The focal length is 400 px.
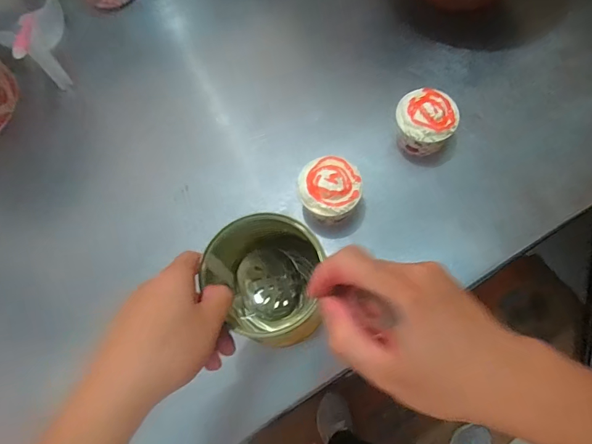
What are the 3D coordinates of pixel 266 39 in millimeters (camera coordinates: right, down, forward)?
(-48, -314, 688)

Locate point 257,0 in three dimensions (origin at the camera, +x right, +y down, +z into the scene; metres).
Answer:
(-0.063, -0.371, 0.671)

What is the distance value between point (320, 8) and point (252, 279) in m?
0.483

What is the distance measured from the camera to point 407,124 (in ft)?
1.670

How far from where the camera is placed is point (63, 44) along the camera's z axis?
2.172 ft

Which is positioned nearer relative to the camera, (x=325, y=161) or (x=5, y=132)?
(x=325, y=161)

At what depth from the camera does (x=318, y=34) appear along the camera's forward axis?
664 millimetres

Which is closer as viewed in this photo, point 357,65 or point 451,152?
point 451,152

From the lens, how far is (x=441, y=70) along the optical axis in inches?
23.03

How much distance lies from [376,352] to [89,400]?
15.4 cm

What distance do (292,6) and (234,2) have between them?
99 mm

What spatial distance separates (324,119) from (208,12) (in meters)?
0.266

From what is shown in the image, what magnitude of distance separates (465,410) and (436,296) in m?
0.058

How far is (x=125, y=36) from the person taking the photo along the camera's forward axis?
685 mm

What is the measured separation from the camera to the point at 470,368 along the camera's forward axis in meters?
0.193

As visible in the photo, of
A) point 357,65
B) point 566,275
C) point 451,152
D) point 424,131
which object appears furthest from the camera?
point 566,275

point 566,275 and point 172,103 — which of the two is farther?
point 566,275

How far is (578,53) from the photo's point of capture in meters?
0.588

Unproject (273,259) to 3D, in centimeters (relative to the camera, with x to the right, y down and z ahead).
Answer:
(-2.2, 3.8, 40.6)

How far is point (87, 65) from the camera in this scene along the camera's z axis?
67.7 cm

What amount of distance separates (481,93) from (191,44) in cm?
48.4

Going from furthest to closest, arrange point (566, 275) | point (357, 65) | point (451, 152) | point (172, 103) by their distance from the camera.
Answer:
1. point (566, 275)
2. point (172, 103)
3. point (357, 65)
4. point (451, 152)

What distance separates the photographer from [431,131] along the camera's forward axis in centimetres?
49.4
